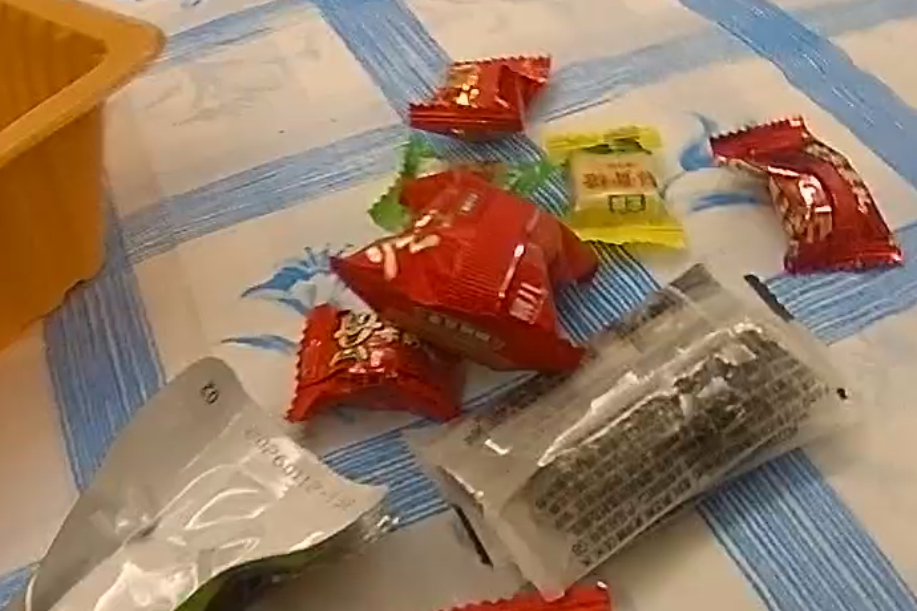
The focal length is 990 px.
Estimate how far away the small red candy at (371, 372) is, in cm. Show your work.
True size ≈ 3.9 cm
Edges: (296, 360), (463, 387)
Size in pixels = sqrt((463 - 296)^2 + (387 - 360)^2) = 169 px
Depth = focal length * true size / size in pixels = 990 * 3.9 / 169 = 22.8 cm
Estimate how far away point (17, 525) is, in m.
0.21
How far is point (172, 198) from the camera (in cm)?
28.0
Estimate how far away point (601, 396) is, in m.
0.19
